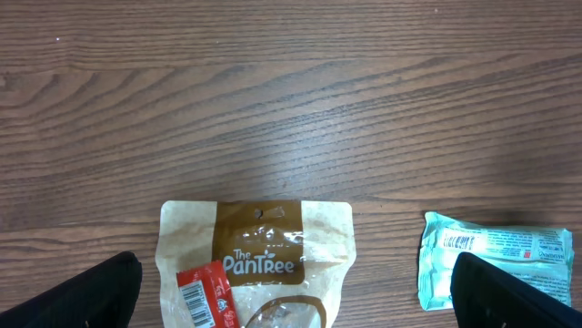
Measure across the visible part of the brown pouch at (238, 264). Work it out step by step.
True size ≈ 14.9 cm
Edge pixels: (157, 264), (351, 264)
Size in the image = 351 − 157 = 194 px
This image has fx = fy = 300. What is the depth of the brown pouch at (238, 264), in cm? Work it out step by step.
Depth = focal length × true size ÷ size in the image = 300 × 14.9 ÷ 194 = 23.0 cm
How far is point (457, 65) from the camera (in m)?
0.270
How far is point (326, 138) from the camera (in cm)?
25.4
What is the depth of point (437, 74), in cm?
26.8
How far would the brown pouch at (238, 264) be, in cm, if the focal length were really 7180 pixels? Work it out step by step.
Depth = focal length × true size ÷ size in the image = 7180 × 14.9 ÷ 194 = 551.5 cm
